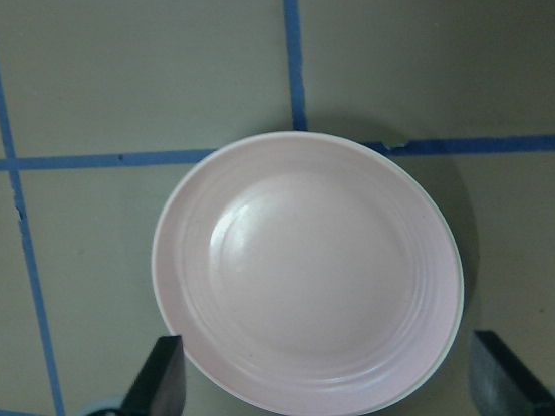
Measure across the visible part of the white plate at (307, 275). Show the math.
Real size ≈ 20.7 cm
Edges: (153, 274), (461, 274)
Size in the image = 461 − 153 = 308 px
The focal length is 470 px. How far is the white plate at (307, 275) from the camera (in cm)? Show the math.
Distance from the camera = focal length × real size ÷ size in the image = 470 × 20.7 ÷ 308 = 31.6 cm
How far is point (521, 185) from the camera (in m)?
0.29
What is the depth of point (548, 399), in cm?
11.2
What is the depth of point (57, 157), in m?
0.37
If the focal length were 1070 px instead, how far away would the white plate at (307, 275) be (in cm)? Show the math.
Distance from the camera = focal length × real size ÷ size in the image = 1070 × 20.7 ÷ 308 = 71.9 cm
